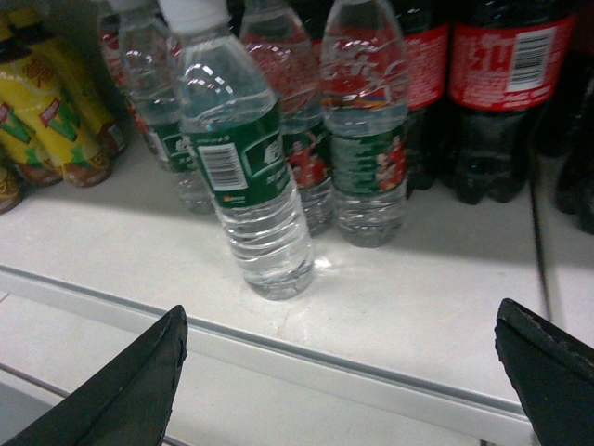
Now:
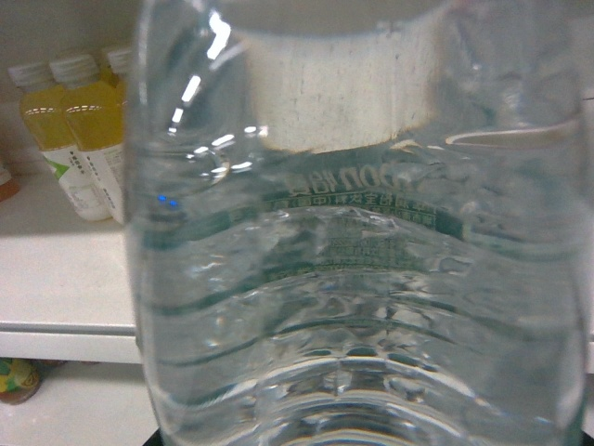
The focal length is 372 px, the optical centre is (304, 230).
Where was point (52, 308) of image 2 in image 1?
out of view
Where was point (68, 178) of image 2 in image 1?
out of view
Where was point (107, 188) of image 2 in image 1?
out of view
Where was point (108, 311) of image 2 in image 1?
out of view
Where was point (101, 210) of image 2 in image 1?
out of view
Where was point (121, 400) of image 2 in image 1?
[101, 225]
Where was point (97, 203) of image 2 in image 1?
out of view
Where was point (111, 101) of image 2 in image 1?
out of view
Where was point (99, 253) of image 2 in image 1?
out of view
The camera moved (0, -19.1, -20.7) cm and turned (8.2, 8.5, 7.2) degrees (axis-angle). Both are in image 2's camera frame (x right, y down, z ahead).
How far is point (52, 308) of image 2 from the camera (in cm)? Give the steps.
Match in image 1: out of view, so can't triangulate
Depth by eye: about 34.5 cm
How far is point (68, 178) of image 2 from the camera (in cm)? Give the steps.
Match in image 1: out of view, so can't triangulate
Depth by eye: about 42.6 cm
